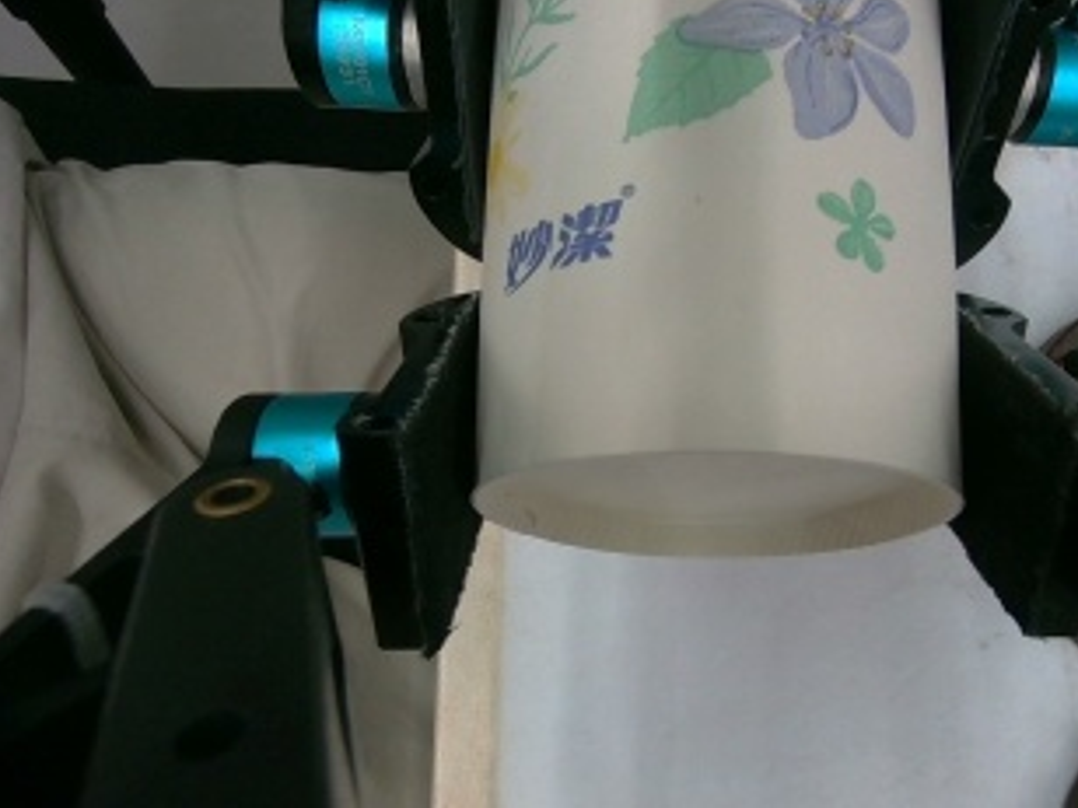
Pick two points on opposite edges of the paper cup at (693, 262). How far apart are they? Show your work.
Physical size ≈ 4.7 cm
Edges: (488, 262), (950, 262)
Size in the image = 950 − 488 = 462 px
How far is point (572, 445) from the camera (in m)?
0.066
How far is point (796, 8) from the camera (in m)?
0.070
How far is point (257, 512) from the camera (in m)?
0.064
